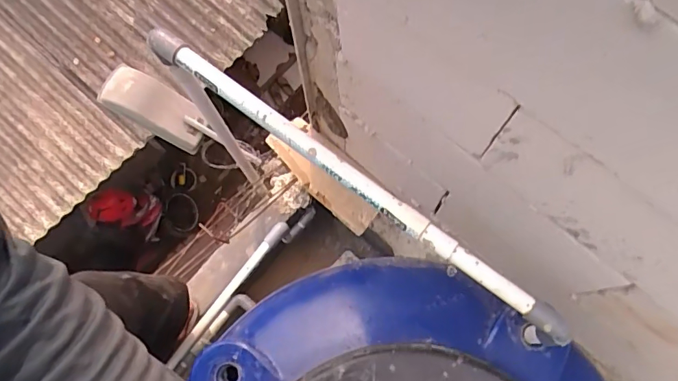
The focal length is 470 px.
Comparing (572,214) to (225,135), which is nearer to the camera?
(572,214)

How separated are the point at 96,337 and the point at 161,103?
1.160 m

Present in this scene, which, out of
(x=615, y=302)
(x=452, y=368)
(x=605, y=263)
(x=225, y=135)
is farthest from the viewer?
(x=225, y=135)

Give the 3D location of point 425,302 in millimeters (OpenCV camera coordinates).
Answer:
(116, 150, 617)

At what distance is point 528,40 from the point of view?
0.443m

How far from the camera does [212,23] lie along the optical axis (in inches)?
92.57

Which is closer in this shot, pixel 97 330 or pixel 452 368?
pixel 97 330

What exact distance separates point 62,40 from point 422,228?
2.401m

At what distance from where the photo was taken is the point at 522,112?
0.544m

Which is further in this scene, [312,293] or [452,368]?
[312,293]

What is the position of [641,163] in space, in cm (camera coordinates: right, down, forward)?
(30.3, -2.7, 45.4)

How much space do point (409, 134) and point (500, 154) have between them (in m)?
0.238

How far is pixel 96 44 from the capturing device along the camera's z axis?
2317mm

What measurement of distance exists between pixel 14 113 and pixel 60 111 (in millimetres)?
198

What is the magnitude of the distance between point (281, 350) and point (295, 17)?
0.571 meters

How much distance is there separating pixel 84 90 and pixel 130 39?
0.335 m

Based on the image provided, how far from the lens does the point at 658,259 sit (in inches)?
22.75

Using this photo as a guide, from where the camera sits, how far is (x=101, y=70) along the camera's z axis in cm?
231.3

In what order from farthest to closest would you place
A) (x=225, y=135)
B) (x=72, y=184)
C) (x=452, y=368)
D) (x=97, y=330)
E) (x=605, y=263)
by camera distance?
(x=72, y=184), (x=225, y=135), (x=605, y=263), (x=452, y=368), (x=97, y=330)

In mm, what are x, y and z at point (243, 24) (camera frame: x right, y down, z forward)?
(-491, -858, 2417)

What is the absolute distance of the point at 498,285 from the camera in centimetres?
52.3

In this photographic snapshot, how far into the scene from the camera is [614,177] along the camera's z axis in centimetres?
50.2

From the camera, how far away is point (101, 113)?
2.224 m
